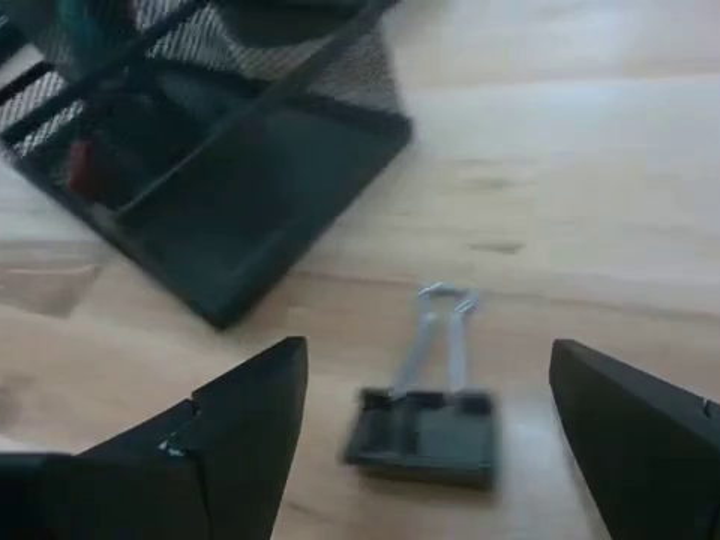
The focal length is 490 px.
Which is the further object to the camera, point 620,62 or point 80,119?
point 80,119

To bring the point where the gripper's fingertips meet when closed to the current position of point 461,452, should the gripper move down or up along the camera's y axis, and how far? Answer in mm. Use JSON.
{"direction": "down", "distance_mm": 22}

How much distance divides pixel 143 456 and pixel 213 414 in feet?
0.042

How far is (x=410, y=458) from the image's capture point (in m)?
0.111

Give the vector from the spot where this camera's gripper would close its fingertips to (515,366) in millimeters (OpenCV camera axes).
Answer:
(23, 6, 14)

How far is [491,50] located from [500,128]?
2.07 inches

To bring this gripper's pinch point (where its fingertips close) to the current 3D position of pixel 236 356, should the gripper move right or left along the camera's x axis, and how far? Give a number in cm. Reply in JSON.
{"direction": "left", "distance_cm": 5.5}

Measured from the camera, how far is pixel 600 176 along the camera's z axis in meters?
0.148

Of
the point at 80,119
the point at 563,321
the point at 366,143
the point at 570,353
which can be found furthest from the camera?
the point at 80,119

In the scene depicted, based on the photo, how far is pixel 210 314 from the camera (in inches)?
6.21

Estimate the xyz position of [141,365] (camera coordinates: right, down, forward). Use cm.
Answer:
(-7.2, 3.2, 16.5)

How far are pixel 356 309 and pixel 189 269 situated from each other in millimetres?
52

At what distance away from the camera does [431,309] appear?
140 millimetres

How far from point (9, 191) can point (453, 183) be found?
24.7 centimetres

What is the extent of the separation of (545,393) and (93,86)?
0.224 meters

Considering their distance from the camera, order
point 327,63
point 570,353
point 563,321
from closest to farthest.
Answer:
point 570,353 → point 563,321 → point 327,63

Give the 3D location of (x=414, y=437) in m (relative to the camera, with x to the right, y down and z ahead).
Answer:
(0.013, 0.040, 0.115)

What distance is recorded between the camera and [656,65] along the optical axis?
16.9 centimetres

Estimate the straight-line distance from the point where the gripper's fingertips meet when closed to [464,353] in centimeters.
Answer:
2.4

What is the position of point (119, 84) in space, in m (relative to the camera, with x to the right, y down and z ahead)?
(-0.109, -0.084, 0.226)

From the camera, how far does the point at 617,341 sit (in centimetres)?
11.7

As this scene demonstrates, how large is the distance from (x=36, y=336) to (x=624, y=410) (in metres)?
0.203

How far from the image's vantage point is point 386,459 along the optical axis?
0.113 m

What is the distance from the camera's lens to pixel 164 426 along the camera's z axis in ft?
0.216

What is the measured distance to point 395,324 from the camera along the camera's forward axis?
0.464 ft

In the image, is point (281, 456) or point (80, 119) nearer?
point (281, 456)

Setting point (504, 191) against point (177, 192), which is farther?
point (504, 191)
